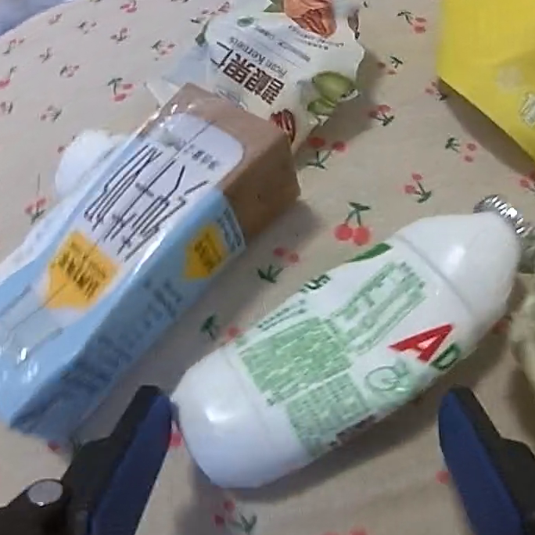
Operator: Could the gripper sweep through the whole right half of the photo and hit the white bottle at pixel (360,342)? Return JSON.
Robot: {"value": "yes"}
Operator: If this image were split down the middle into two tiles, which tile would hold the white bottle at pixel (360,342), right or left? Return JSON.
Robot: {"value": "right"}
